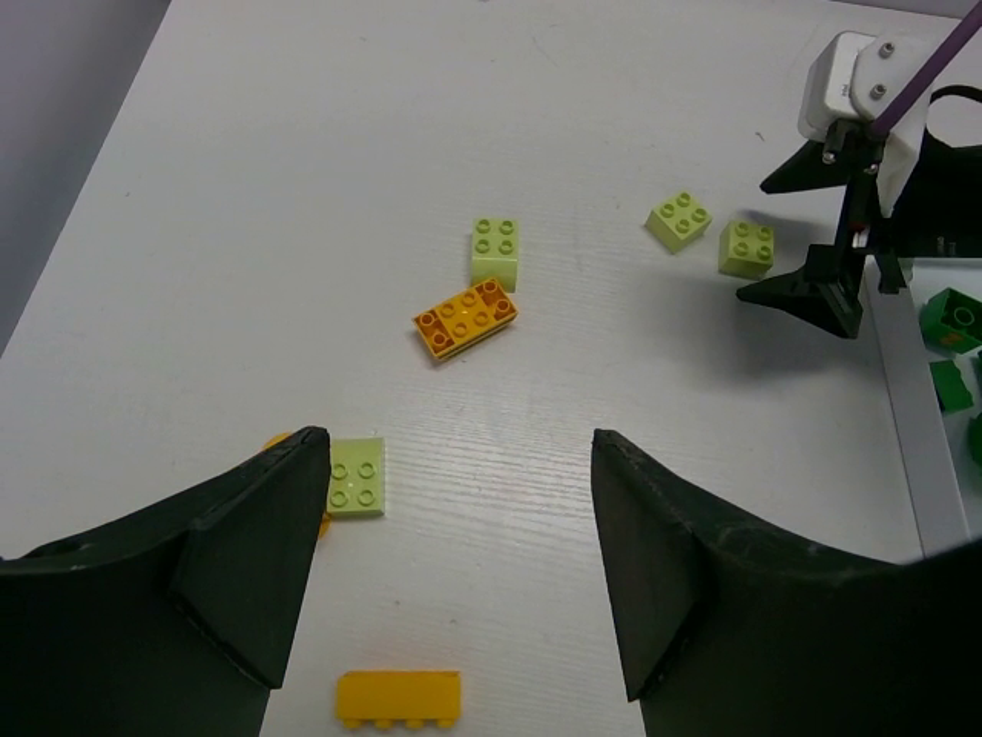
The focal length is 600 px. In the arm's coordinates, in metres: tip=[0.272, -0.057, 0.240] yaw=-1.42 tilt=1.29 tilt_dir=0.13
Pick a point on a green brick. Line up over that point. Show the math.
Green brick: pixel (496, 237)
Where the gripper would land: (444, 553)
Error right in the image ≈ 0.031 m
Error up in the image ≈ 0.208 m
Image right, in the arm's axes = (cos(yaw), sin(yaw)) = (cos(-1.42), sin(-1.42)) = (0.150, -0.989)
Image up, in the arm's axes = (-sin(yaw), cos(yaw)) = (0.989, 0.150)
Move = error right × image right + error up × image up = 0.031 × (0.150, -0.989) + 0.208 × (0.989, 0.150) = (0.210, 0.001) m
Goal = tip + move = (0.272, -0.057) + (0.210, 0.001) = (0.482, -0.056) m
Length of the move = √(0.210² + 0.001²) = 0.210 m
Lined up to begin with (within 0.02 m)? 0.210 ≥ 0.02, so no
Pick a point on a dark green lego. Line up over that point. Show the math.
Dark green lego: pixel (949, 315)
Where the gripper would land: (444, 553)
Error right in the image ≈ 0.338 m
Error up in the image ≈ 0.152 m
Image right, in the arm's axes = (cos(yaw), sin(yaw)) = (cos(-1.42), sin(-1.42)) = (0.150, -0.989)
Image up, in the arm's axes = (-sin(yaw), cos(yaw)) = (0.989, 0.150)
Move = error right × image right + error up × image up = 0.338 × (0.150, -0.989) + 0.152 × (0.989, 0.150) = (0.201, -0.311) m
Goal = tip + move = (0.272, -0.057) + (0.201, -0.311) = (0.473, -0.368) m
Length of the move = √(0.201² + (-0.311)²) = 0.370 m
Lined up to begin with (within 0.02 m)? 0.370 ≥ 0.02, so no
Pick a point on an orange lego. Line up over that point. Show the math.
Orange lego: pixel (471, 315)
Where the gripper would land: (444, 553)
Error right in the image ≈ 0.014 m
Error up in the image ≈ 0.148 m
Image right, in the arm's axes = (cos(yaw), sin(yaw)) = (cos(-1.42), sin(-1.42)) = (0.150, -0.989)
Image up, in the arm's axes = (-sin(yaw), cos(yaw)) = (0.989, 0.150)
Move = error right × image right + error up × image up = 0.014 × (0.150, -0.989) + 0.148 × (0.989, 0.150) = (0.148, 0.008) m
Goal = tip + move = (0.272, -0.057) + (0.148, 0.008) = (0.420, -0.049) m
Length of the move = √(0.148² + 0.008²) = 0.148 m
Lined up to begin with (within 0.02 m)? 0.148 ≥ 0.02, so no
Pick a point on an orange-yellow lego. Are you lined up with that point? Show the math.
Orange-yellow lego: pixel (379, 697)
Where the gripper would land: (444, 553)
Error right in the image ≈ -0.032 m
Error up in the image ≈ -0.076 m
Image right, in the arm's axes = (cos(yaw), sin(yaw)) = (cos(-1.42), sin(-1.42)) = (0.150, -0.989)
Image up, in the arm's axes = (-sin(yaw), cos(yaw)) = (0.989, 0.150)
Move = error right × image right + error up × image up = -0.032 × (0.150, -0.989) + (-0.076) × (0.989, 0.150) = (-0.080, 0.020) m
Goal = tip + move = (0.272, -0.057) + (-0.080, 0.020) = (0.192, -0.037) m
Length of the move = √((-0.080)² + 0.020²) = 0.082 m
Lined up (within 0.02 m)? 0.082 ≥ 0.02, so no
